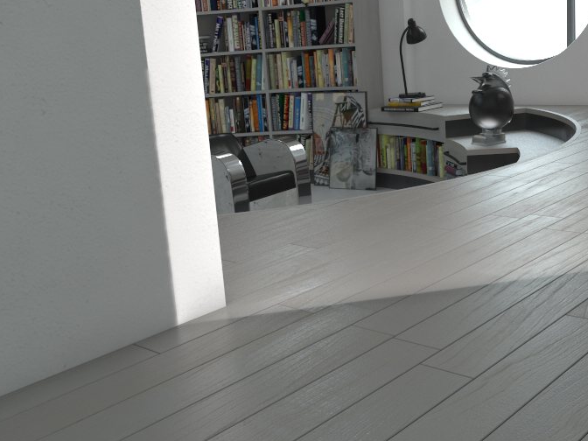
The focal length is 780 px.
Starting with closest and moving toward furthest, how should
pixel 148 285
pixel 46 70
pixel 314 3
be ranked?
1. pixel 46 70
2. pixel 148 285
3. pixel 314 3

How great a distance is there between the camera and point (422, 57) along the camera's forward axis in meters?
6.87

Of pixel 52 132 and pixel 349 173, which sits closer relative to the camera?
pixel 52 132

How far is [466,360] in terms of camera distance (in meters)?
1.60

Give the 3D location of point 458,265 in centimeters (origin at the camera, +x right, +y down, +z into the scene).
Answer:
(48, 13, 223)

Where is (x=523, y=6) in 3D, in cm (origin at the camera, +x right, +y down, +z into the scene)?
(755, -704, 2500)

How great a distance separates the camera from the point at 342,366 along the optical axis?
5.35 feet

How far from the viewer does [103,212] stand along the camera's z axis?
5.79 feet

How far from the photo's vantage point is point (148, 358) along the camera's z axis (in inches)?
69.5

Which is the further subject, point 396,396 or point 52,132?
point 52,132

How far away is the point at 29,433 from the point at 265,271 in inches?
38.7

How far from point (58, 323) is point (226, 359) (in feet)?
1.22

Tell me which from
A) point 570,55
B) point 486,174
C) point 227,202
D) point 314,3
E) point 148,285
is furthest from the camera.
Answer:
point 314,3

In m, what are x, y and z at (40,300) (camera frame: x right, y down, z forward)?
(-0.54, 0.17, 1.68)

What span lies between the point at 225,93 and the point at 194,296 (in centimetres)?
552

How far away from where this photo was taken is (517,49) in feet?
83.3

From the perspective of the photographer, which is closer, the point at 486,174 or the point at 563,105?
the point at 486,174

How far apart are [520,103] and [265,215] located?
3.92 meters

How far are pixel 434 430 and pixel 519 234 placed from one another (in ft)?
4.27

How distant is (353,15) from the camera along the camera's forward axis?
670 cm

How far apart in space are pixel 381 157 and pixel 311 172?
0.76m

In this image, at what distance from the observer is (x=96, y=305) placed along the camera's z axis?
178 cm

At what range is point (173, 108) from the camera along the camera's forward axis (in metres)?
1.87
